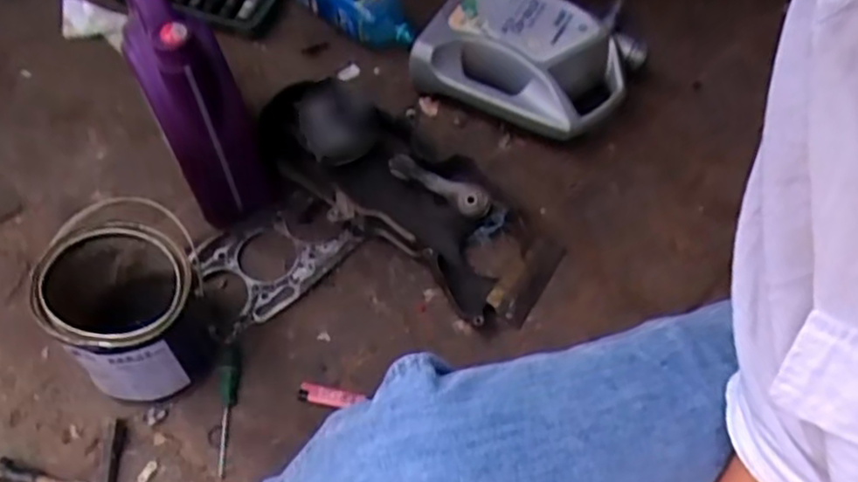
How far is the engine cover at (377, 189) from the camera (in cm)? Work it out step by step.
Edge pixels: (265, 106), (494, 284)
Real size across the line of sight ≈ 36.3 cm
Size in pixels = √((494 - 265)² + (284 - 106)²) = 290 px
Focal length ≈ 700 px
Depth = focal length · real size / size in pixels = 700 · 36.3 / 290 = 87.6 cm
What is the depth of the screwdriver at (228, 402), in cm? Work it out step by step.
Edge pixels: (227, 346), (224, 476)
Real size across the line of sight ≈ 14.5 cm
Size in pixels = √((227 - 224)² + (476 - 346)²) = 130 px
Depth = focal length · real size / size in pixels = 700 · 14.5 / 130 = 78.1 cm
